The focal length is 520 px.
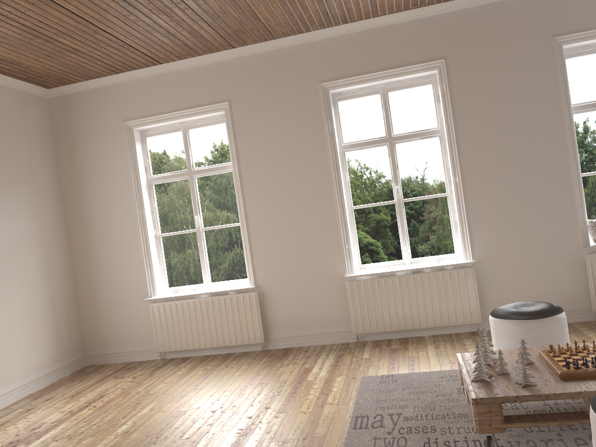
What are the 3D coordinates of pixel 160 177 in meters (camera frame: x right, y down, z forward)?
(-1.52, -0.51, 5.71)

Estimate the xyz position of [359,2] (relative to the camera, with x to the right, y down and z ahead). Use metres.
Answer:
(0.54, -1.93, 4.51)

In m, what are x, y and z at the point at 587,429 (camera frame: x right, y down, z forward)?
(1.50, 1.06, 2.67)

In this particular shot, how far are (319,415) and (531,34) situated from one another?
3.83 m

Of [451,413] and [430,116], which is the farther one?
[430,116]

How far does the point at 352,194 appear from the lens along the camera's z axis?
209 inches

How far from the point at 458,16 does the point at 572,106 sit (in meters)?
1.36

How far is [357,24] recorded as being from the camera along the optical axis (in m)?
4.98

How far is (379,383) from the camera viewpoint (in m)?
3.82

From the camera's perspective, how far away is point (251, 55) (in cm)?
527

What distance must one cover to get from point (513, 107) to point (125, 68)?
3.87m

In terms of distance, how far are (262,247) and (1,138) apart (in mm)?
2749

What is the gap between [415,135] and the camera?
202 inches

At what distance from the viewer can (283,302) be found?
529 cm

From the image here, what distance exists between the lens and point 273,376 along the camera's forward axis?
4.37 meters

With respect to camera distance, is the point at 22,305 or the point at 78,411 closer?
the point at 78,411

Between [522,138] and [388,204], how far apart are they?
1.38 meters

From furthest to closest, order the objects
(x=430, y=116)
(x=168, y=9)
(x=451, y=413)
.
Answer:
1. (x=430, y=116)
2. (x=168, y=9)
3. (x=451, y=413)

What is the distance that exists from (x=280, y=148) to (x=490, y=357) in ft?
9.87

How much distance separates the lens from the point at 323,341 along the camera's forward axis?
521 centimetres

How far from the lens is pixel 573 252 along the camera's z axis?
4714 mm

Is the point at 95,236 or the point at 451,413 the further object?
the point at 95,236

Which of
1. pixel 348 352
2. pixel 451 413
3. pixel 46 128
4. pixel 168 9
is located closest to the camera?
pixel 451 413
